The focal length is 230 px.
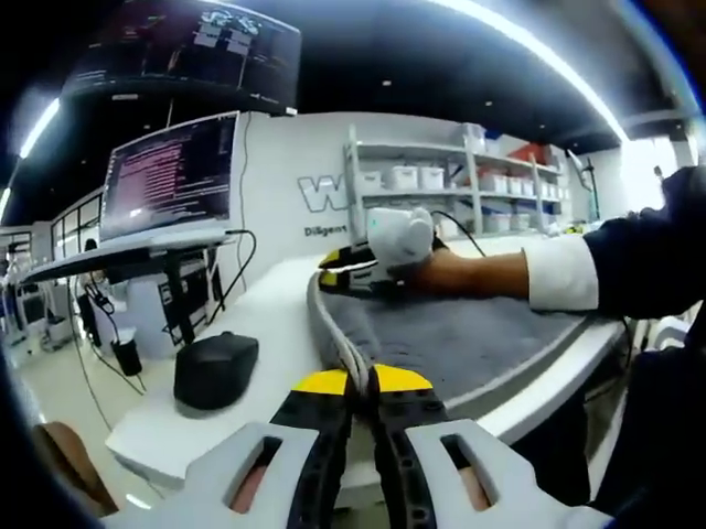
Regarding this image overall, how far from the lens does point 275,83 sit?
0.423 metres

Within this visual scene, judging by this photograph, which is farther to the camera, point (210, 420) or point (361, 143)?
point (361, 143)

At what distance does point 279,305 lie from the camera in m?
0.360

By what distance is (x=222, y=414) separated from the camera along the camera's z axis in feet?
0.354

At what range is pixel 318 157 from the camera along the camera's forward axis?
2.822 m

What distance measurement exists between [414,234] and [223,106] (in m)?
0.478

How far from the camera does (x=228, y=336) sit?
17.6 cm

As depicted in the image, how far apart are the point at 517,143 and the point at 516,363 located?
17.291 feet

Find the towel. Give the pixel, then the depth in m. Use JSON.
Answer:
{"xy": [463, 336], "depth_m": 0.171}

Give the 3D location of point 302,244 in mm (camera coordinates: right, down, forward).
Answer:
(-678, -240, 2893)

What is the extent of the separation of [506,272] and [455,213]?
134.15 inches

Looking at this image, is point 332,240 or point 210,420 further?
point 332,240

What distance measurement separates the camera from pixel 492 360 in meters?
0.127

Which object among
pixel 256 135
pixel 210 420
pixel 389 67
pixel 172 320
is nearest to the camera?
pixel 210 420

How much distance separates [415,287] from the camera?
31.0 centimetres

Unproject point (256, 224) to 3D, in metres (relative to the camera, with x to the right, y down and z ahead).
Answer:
(-1.250, -0.486, 2.706)

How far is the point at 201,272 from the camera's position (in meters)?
2.187

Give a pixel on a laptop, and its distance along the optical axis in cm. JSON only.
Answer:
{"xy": [171, 176], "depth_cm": 31.1}

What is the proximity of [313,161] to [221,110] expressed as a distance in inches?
104.95

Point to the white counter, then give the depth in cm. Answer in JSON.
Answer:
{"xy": [247, 320], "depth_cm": 29.8}
